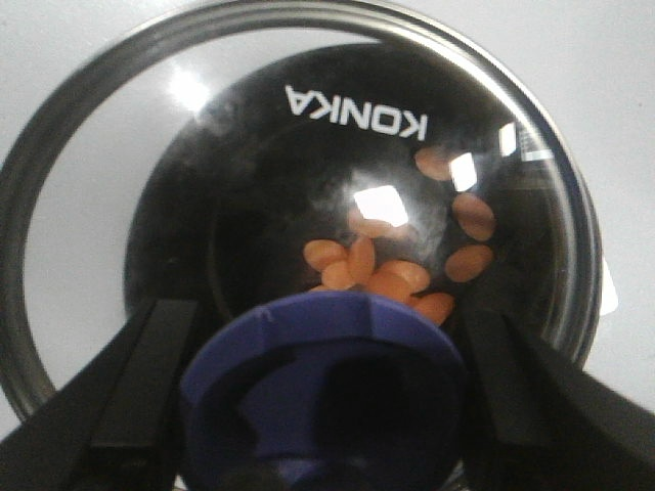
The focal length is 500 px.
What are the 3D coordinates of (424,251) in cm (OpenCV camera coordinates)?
(4.8, 1.4, 25.3)

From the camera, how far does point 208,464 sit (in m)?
0.093

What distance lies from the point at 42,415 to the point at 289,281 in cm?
17.0

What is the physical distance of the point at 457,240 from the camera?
250 mm

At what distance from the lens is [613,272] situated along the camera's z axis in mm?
269

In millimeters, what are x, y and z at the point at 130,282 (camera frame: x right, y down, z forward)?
(-90, 27, 230)

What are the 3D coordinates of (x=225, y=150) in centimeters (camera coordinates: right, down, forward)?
(-4.7, -3.3, 22.9)

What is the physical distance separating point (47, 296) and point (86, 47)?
131mm

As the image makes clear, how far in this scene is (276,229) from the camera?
23.9 cm

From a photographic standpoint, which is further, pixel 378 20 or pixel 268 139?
pixel 268 139

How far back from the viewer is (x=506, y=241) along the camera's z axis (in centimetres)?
22.9

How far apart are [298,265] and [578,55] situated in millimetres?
178

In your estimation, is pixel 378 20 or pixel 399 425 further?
pixel 378 20

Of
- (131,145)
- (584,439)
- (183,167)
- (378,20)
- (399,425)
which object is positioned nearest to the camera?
(584,439)

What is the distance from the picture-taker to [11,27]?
25.5 centimetres

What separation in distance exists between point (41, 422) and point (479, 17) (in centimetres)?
25.6

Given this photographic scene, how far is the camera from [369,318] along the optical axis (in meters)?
0.091

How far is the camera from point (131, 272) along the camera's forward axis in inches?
9.06

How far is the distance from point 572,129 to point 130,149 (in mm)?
229

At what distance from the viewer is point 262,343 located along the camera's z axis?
0.090 meters

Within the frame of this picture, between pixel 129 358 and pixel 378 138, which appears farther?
pixel 378 138

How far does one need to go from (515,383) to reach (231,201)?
0.548ft

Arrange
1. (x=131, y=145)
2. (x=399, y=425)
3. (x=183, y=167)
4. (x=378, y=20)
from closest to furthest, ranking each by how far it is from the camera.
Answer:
(x=399, y=425) < (x=378, y=20) < (x=183, y=167) < (x=131, y=145)
